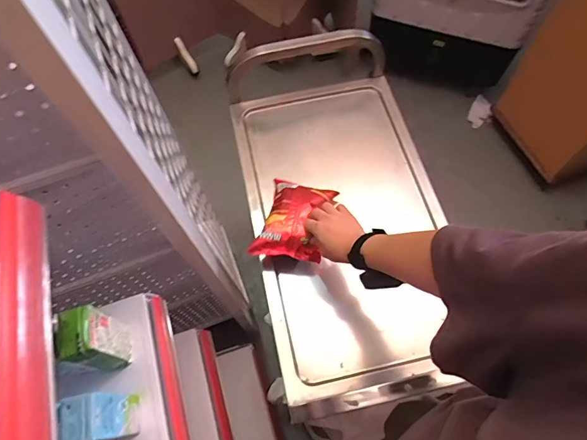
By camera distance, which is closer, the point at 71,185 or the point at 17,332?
the point at 17,332

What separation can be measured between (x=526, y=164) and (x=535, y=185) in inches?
3.67

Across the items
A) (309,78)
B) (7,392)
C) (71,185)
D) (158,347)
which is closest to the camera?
(7,392)

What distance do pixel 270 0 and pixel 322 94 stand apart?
85.1cm

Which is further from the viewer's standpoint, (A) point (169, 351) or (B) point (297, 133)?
(B) point (297, 133)

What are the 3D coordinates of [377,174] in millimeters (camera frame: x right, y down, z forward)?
(189, -103, 887)

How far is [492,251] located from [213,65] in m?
1.86

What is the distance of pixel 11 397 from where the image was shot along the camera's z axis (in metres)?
0.25

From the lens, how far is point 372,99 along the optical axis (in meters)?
0.96

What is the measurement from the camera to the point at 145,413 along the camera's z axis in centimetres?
52.9

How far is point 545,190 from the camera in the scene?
1579mm

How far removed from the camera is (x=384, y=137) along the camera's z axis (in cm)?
92.4

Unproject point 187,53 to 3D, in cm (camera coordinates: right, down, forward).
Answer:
(-48.7, -77.1, 182.3)

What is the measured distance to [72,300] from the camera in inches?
30.26

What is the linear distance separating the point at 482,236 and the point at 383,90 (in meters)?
0.68

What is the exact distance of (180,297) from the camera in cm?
96.4

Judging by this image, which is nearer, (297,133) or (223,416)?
(223,416)

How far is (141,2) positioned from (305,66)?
2.809 feet

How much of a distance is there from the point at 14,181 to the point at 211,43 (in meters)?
1.63

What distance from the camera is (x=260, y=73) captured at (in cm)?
189.5

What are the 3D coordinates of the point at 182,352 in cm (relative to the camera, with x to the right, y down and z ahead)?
(-24.2, 29.2, 86.2)

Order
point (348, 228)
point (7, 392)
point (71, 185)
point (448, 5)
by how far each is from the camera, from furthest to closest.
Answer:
point (448, 5) → point (348, 228) → point (71, 185) → point (7, 392)

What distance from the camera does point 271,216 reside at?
760 millimetres
